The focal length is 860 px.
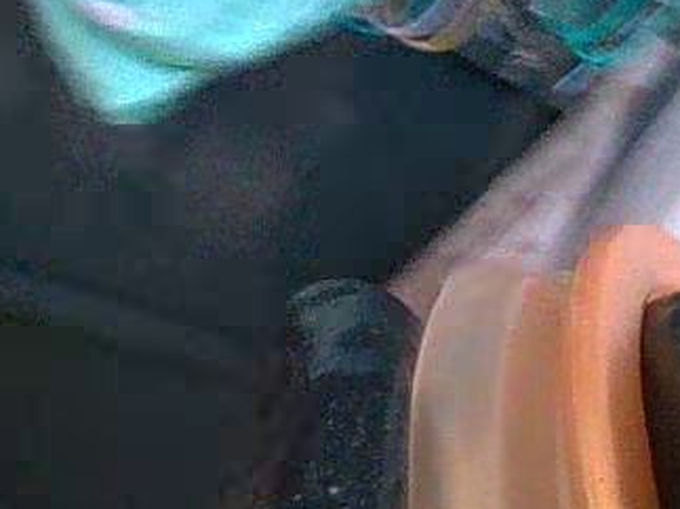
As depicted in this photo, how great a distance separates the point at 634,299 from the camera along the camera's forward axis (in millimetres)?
91

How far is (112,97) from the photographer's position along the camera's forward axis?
0.490 meters

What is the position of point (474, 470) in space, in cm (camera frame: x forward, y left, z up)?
(7.6, -1.2, -2.0)

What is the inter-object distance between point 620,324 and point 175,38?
1.400ft

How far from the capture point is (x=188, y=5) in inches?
18.49

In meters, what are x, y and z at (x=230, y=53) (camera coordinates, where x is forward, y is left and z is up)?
(0.489, 0.059, 0.111)

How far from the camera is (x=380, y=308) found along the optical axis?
0.089 metres

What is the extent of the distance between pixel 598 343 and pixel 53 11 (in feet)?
1.467

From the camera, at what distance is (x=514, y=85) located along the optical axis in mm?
612

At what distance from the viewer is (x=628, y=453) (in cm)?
7.2

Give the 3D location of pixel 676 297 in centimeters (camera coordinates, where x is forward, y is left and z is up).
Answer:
(8.5, -3.5, -0.4)

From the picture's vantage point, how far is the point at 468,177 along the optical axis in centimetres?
67.2

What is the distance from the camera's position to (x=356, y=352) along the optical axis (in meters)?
0.080

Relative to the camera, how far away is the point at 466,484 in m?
0.075
